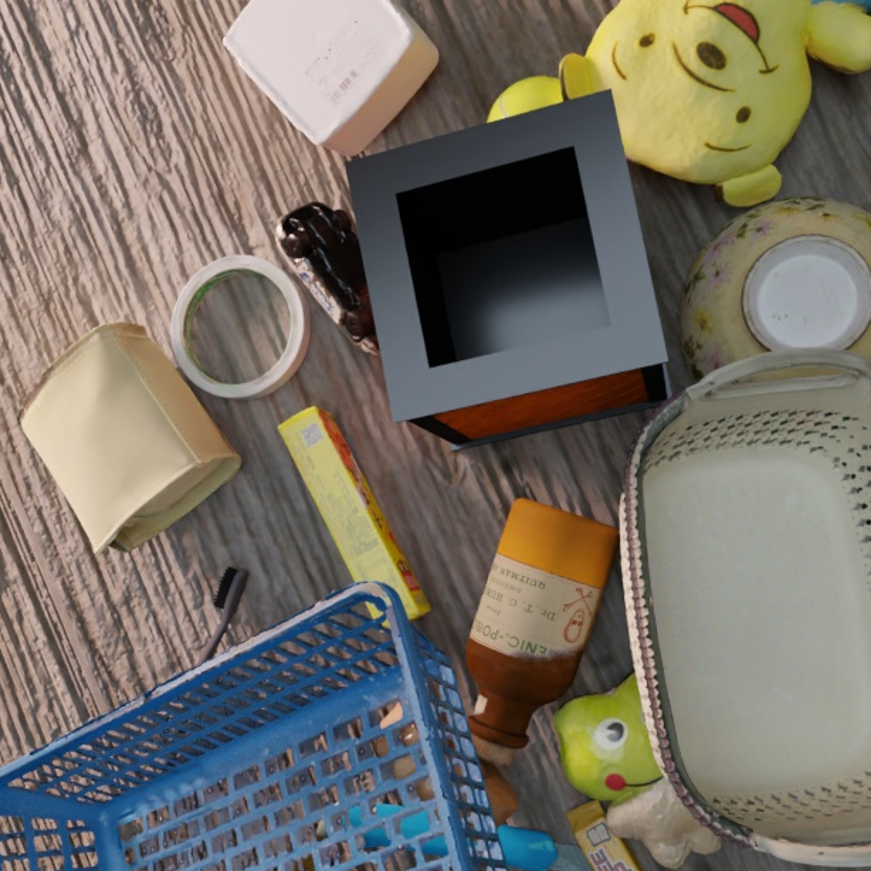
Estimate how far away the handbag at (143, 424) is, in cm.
85.2
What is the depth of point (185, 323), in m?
0.854
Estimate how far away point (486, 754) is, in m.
0.767
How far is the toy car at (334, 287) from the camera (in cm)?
83.4
